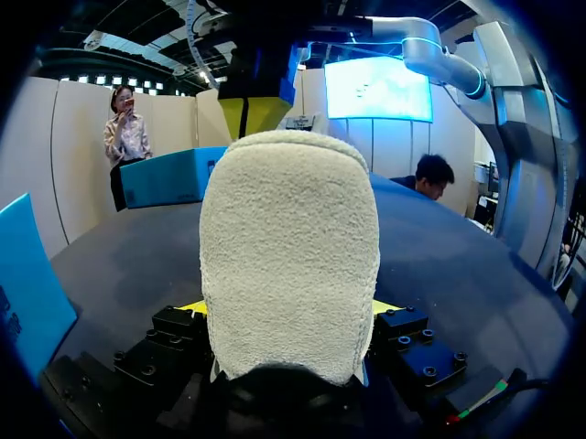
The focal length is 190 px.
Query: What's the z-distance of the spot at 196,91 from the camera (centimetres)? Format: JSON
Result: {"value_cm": 390.3}
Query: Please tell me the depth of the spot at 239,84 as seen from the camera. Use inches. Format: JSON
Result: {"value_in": 3.7}
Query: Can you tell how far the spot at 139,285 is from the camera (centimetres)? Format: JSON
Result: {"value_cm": 16.1}
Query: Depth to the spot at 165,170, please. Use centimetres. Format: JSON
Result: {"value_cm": 42.6}
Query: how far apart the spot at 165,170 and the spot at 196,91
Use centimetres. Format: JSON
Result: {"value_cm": 542.2}
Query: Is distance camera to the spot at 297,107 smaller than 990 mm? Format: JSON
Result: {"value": false}
